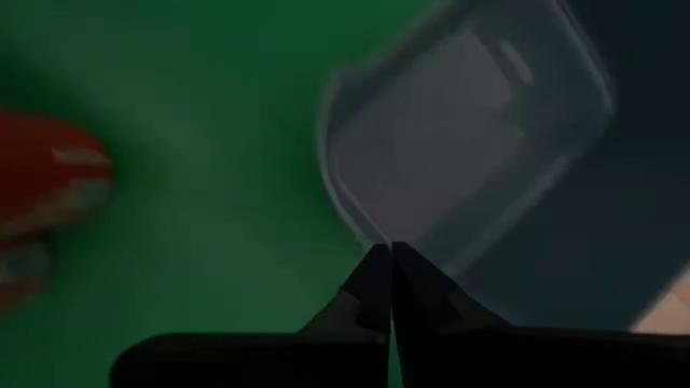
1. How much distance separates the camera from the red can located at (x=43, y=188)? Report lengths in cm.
15.7
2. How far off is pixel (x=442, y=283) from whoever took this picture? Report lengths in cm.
7.6
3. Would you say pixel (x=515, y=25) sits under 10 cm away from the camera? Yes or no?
no
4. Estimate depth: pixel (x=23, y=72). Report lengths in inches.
8.6
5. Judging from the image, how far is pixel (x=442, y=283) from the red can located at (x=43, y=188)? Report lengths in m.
0.179
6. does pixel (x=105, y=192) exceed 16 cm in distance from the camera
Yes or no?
yes
